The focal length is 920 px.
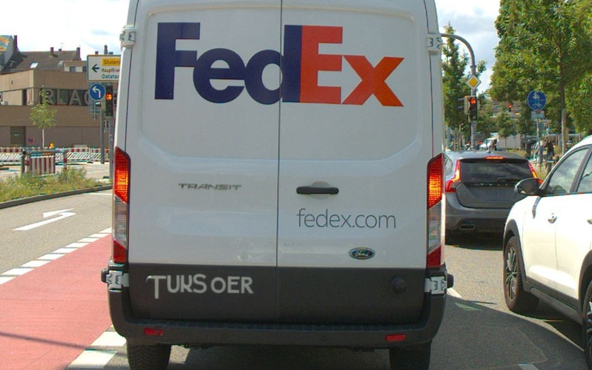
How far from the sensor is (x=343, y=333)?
16.6 ft

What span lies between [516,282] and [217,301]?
14.7 ft

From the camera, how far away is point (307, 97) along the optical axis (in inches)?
205

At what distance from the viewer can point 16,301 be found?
351 inches

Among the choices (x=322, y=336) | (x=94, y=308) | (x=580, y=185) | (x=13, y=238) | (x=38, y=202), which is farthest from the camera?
(x=38, y=202)

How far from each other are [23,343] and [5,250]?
6.24 meters

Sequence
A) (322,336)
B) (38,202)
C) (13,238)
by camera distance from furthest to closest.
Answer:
1. (38,202)
2. (13,238)
3. (322,336)

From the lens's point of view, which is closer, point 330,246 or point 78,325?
point 330,246

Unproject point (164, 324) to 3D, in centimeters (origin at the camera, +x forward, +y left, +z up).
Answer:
(514, 73, -74)

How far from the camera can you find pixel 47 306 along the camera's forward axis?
28.7 ft

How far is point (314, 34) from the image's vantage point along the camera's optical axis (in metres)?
5.20

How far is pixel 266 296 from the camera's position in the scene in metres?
5.06

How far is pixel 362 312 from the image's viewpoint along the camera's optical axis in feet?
16.7

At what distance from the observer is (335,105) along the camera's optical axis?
204 inches

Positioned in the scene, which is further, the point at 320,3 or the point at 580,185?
the point at 580,185

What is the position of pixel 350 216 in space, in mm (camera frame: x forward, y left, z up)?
(5155, -305, -168)

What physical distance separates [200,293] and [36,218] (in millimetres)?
13555

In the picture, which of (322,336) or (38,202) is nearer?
(322,336)

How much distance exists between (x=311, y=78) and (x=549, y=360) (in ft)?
9.98

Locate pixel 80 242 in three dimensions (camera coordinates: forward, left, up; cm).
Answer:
(1411, 330, -84)

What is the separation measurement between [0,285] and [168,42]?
5.60 meters

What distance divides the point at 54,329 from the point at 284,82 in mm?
3606

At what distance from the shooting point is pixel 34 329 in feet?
25.1
